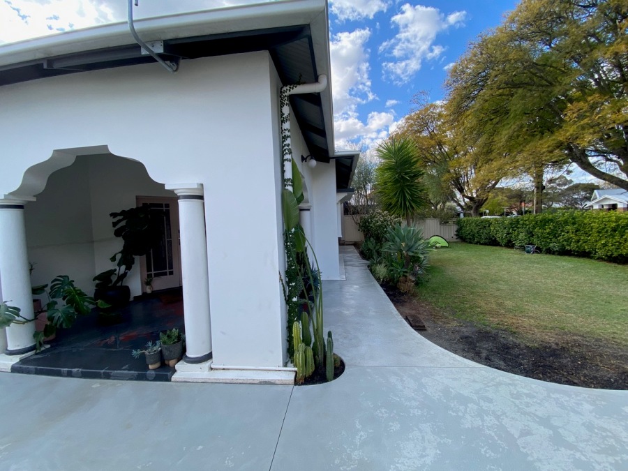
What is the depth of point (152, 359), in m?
3.150
